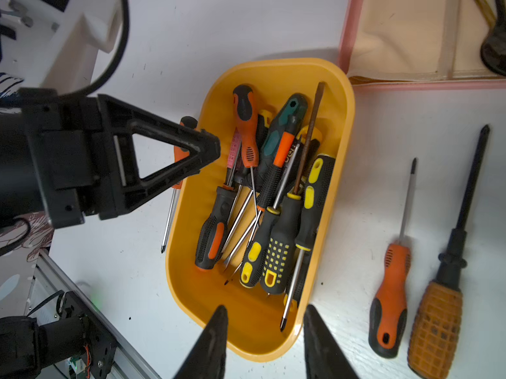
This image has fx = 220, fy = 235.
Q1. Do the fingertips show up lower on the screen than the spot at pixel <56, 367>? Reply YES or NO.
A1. NO

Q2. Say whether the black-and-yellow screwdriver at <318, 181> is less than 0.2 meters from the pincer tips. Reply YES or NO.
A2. YES

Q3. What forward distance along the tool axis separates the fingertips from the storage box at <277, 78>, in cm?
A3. ~18.4 centimeters

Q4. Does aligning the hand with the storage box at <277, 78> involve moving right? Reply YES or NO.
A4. YES

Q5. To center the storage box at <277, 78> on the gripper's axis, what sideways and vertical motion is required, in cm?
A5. right: 1.4 centimeters and up: 8.5 centimeters

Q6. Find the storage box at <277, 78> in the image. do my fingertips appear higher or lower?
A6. lower

